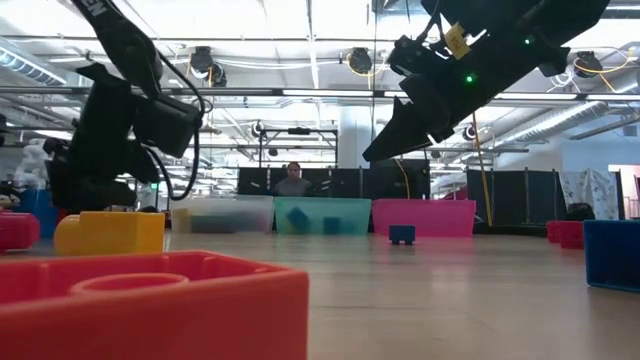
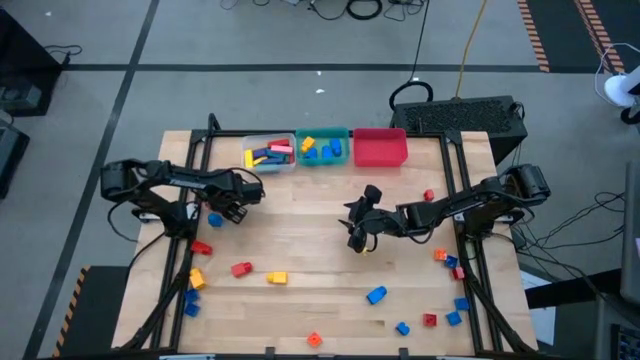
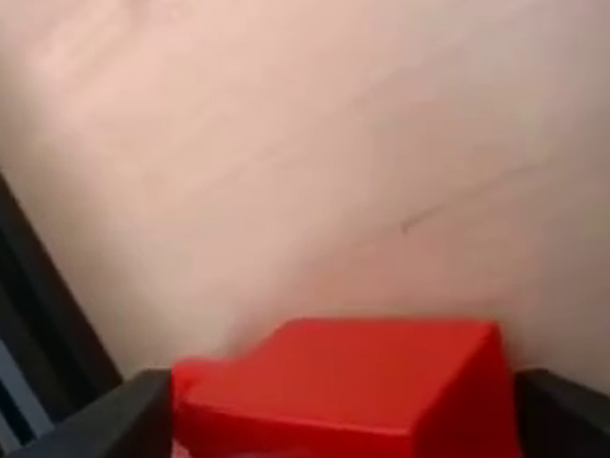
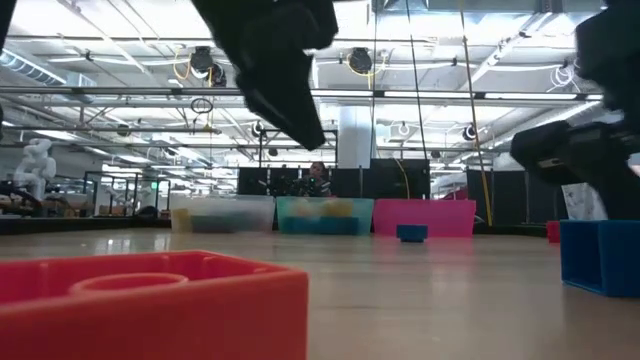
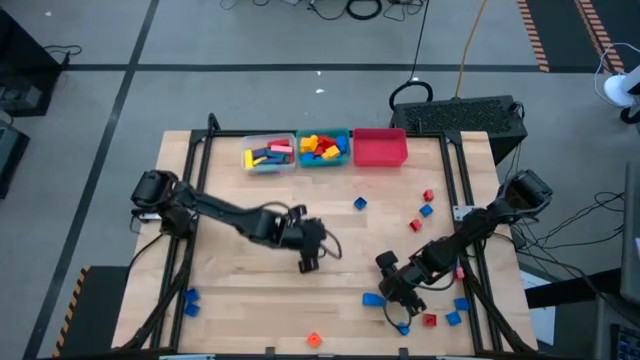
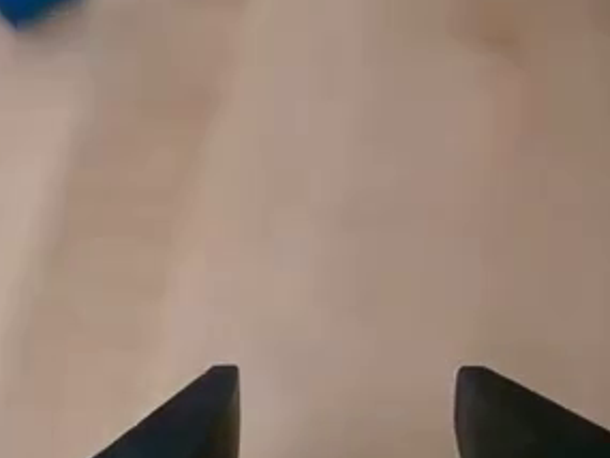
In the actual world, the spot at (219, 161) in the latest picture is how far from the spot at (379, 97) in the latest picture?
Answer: 5.7 centimeters
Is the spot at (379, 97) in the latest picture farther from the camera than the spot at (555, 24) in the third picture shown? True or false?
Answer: true
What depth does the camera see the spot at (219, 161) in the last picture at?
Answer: 23.1 centimeters
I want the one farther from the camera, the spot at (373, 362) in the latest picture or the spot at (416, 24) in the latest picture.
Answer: the spot at (416, 24) in the latest picture
